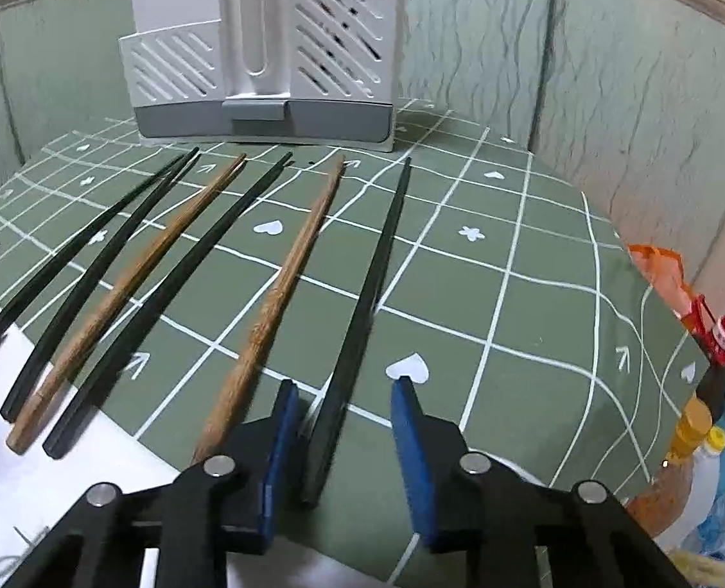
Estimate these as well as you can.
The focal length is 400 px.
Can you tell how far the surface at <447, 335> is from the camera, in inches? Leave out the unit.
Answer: 6.1
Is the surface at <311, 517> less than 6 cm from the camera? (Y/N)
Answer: N
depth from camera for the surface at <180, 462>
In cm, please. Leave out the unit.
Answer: 10.9
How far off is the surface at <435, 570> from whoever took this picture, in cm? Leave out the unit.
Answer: 9.0
